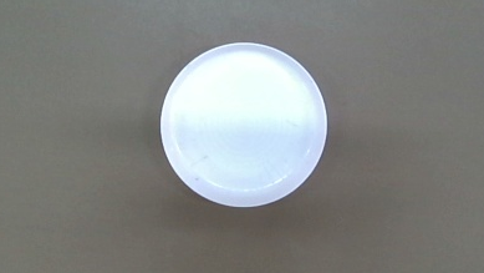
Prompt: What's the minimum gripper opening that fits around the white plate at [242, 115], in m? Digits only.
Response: 0.184

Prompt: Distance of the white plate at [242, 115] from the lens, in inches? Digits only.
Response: 21.4

